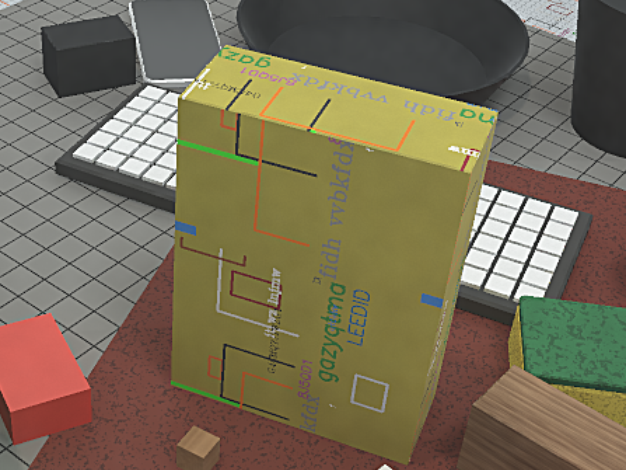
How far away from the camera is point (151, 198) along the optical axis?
2.598 ft

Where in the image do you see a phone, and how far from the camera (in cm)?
[172, 39], 97.7 cm

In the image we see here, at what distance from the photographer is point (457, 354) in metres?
0.708

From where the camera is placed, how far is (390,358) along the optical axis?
0.592 m

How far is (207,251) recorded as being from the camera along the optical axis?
23.36 inches

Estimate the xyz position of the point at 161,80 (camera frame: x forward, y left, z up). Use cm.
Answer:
(92.3, 12.2, 12.5)

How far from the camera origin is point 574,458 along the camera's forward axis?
58.0 centimetres

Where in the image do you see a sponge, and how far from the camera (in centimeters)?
(618, 361), 65.9 centimeters

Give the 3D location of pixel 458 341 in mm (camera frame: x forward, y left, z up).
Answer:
(717, -89, -66)

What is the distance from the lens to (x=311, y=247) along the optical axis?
569mm

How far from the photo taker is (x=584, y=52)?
880mm

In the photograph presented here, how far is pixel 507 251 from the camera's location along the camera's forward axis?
30.17 inches
